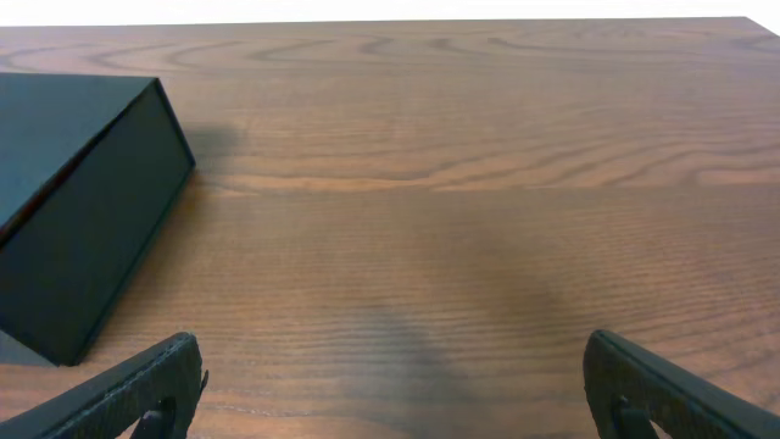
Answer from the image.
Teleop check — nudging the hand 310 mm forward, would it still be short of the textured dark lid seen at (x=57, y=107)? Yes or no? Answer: No.
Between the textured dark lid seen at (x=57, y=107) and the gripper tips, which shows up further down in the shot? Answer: The gripper tips.
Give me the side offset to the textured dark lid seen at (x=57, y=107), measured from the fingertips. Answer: Left: 8.2 in.
